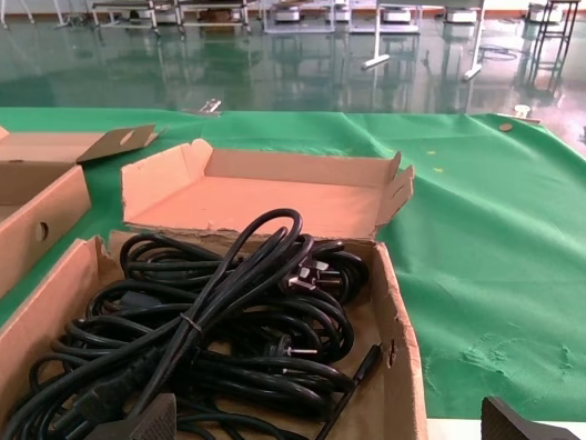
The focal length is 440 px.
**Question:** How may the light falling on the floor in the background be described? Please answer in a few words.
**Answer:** Bright, with glossy reflections.

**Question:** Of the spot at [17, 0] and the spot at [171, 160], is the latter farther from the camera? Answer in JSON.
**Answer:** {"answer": false}

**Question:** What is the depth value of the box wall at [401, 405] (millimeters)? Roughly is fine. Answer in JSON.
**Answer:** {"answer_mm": 221}

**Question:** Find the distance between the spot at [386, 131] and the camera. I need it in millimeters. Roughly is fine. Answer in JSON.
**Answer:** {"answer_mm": 678}

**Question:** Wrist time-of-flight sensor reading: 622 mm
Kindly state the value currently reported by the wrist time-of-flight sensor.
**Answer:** The wrist time-of-flight sensor reports 622 mm.

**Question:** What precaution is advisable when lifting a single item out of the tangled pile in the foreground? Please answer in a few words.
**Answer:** Untangle it gently before lifting.

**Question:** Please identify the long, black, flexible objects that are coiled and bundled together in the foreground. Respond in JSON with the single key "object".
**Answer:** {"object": "power cables"}

